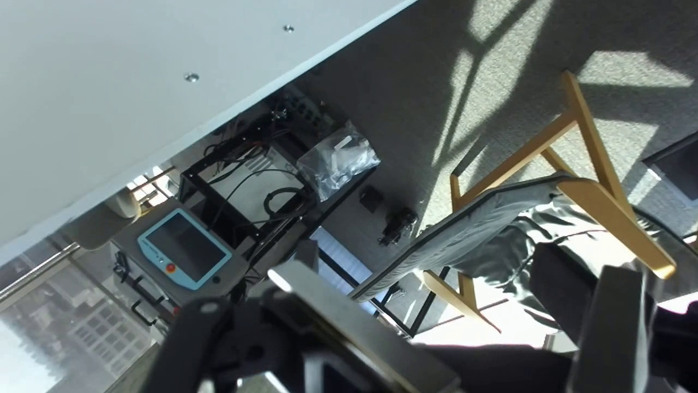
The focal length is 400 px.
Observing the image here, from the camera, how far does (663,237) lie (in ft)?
4.257

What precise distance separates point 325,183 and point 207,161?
0.647m

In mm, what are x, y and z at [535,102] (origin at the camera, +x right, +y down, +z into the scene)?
(792, -414, 1712)

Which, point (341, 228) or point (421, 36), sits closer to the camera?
point (421, 36)

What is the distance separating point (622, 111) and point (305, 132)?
1574mm

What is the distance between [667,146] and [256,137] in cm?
191.7

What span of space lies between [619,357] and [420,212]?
2.467 m

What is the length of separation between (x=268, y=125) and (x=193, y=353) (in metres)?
2.367

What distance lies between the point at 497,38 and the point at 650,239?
0.947 m

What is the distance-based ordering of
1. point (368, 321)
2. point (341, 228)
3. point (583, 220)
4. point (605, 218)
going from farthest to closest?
point (341, 228) > point (583, 220) > point (605, 218) > point (368, 321)

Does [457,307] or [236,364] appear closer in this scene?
[236,364]

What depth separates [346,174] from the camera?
2.372 m

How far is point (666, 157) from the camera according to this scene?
5.244 feet

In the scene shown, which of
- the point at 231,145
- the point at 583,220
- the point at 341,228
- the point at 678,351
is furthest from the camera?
the point at 341,228

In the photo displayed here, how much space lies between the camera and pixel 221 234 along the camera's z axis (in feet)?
6.904

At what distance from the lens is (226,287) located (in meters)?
1.959

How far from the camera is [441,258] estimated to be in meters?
1.435

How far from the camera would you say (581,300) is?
0.131 m

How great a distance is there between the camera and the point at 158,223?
1.952 metres

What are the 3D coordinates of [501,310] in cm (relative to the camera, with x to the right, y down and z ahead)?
(76.4, 56.2, 202.2)

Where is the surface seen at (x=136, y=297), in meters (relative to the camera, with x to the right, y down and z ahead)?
(-1.116, 0.515, 2.087)

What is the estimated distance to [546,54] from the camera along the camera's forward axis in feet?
5.111

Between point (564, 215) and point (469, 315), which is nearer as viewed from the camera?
point (564, 215)
